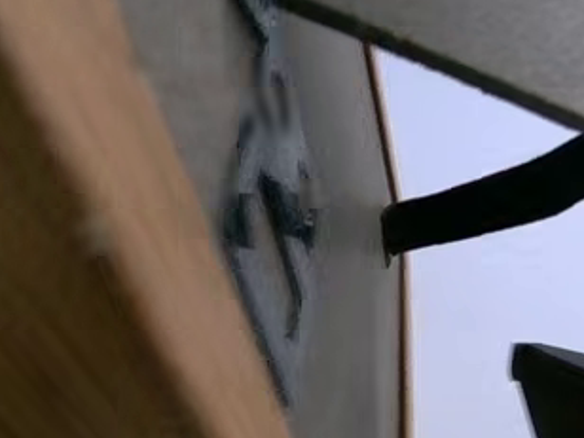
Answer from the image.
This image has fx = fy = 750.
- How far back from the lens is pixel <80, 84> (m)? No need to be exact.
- 0.05 meters
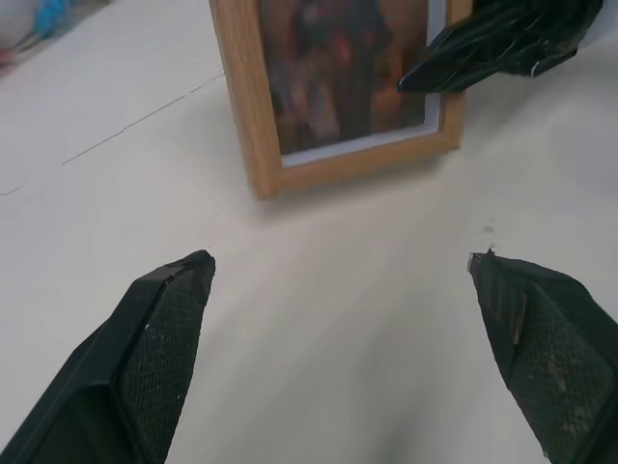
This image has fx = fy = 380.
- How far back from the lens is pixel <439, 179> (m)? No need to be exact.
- 0.22 meters
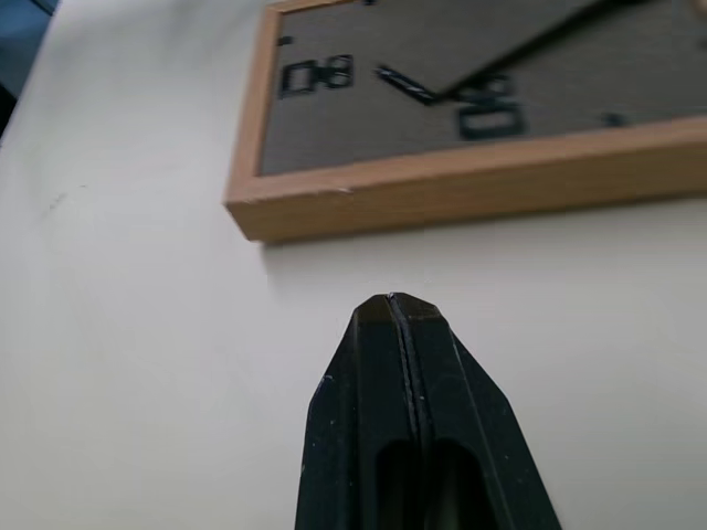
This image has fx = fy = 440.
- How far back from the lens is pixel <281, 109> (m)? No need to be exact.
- 0.16 meters
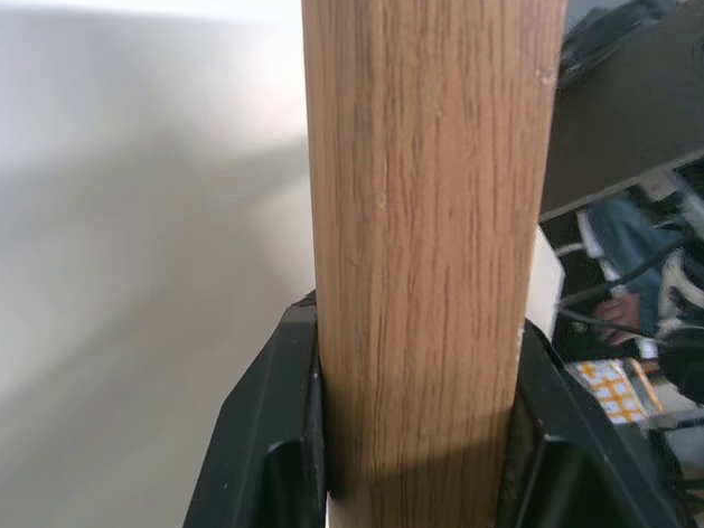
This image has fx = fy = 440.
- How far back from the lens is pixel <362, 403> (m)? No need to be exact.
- 0.06 meters
